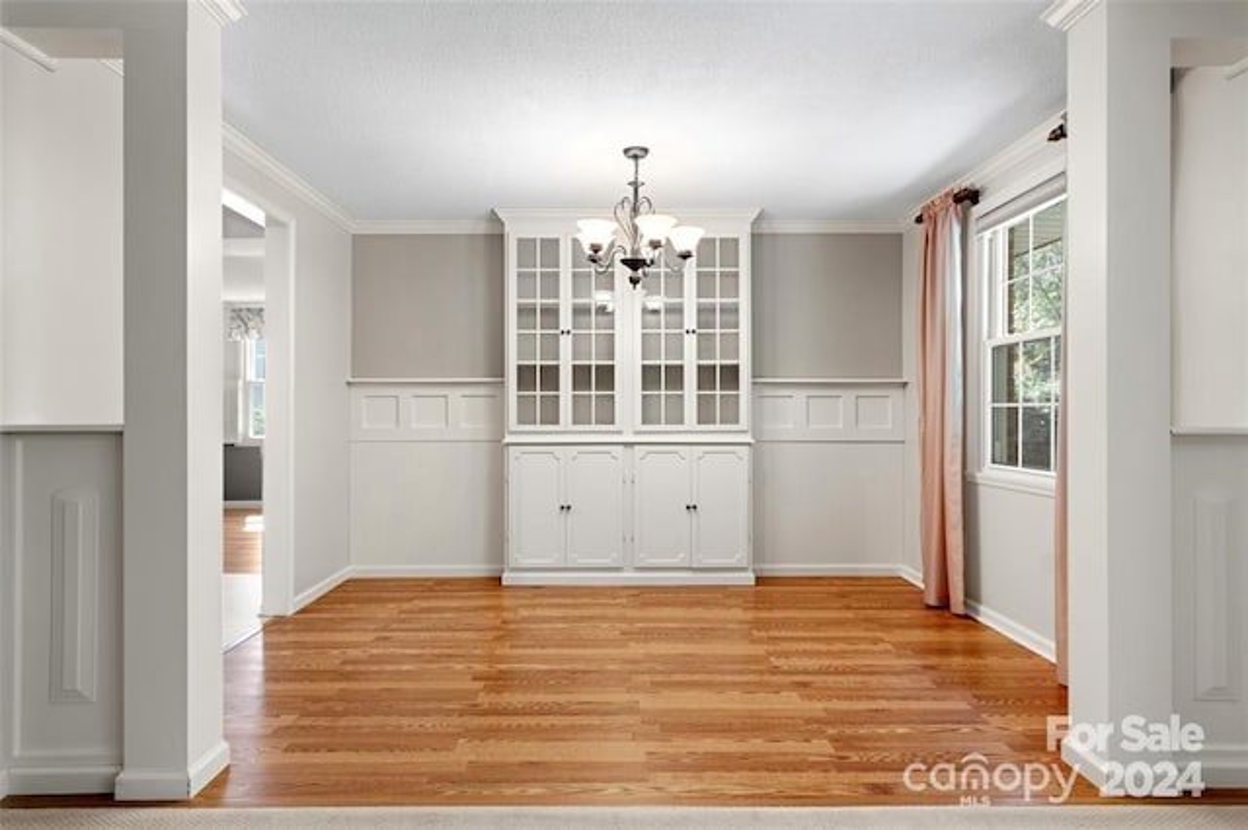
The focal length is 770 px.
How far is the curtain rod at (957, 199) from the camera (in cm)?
428.1
